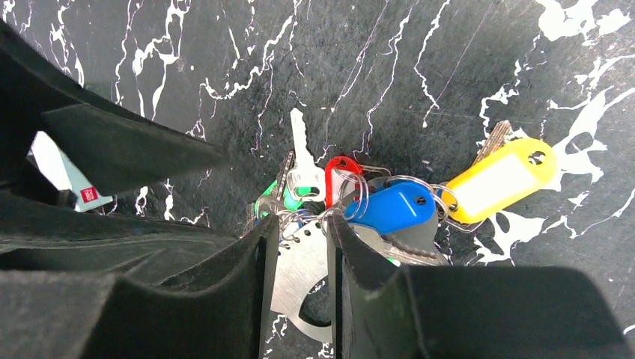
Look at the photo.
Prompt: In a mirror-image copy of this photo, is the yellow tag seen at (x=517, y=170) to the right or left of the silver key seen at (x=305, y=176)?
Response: left

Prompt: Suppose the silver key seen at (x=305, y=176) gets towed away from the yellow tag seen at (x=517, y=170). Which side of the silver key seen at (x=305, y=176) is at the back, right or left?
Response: right

